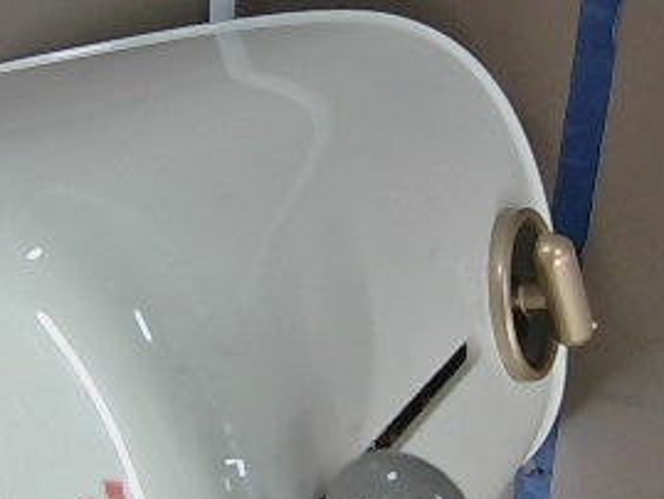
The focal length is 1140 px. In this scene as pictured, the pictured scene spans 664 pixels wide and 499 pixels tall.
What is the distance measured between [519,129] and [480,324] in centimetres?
5.8

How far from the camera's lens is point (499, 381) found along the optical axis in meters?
0.25

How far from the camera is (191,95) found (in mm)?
223

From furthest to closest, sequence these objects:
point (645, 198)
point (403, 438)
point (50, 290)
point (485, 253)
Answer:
point (645, 198), point (485, 253), point (403, 438), point (50, 290)

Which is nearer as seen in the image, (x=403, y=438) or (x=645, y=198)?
(x=403, y=438)

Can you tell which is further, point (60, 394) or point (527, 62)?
point (527, 62)

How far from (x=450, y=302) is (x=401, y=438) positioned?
0.04 m

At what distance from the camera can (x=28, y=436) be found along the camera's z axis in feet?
0.57

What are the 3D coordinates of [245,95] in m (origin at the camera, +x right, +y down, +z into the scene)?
(-0.017, -0.031, 0.226)

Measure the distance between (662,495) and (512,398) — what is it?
7.8 centimetres

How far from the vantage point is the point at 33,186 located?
7.01 inches

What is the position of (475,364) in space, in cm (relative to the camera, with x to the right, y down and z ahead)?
(3.0, 2.4, 23.8)

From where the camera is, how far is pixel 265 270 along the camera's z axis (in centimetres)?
18.8

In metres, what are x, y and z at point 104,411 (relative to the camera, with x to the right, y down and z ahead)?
(-0.033, 0.024, 0.165)

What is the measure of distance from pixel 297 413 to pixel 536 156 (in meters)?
0.14

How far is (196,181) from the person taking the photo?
194 mm

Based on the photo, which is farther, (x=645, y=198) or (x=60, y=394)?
(x=645, y=198)

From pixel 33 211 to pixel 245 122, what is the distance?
54mm

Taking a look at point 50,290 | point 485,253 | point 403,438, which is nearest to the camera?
point 50,290

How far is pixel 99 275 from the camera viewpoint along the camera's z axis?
16.8 cm

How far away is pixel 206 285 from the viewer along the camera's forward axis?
177mm

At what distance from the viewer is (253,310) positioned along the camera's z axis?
0.18 m
